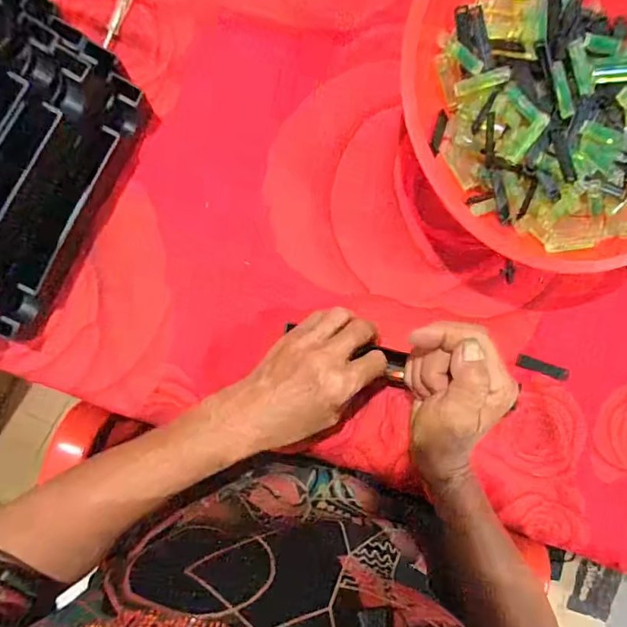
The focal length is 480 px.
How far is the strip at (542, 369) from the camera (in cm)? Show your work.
Endpoints: (516, 359), (568, 377)
Actual size: about 4.8 cm
Apparent size = sqrt((568 - 516)^2 + (377 - 359)^2) = 55 px
Distance from the camera = focal length * actual size / apparent size = 480 * 4.8 / 55 = 41.9 cm
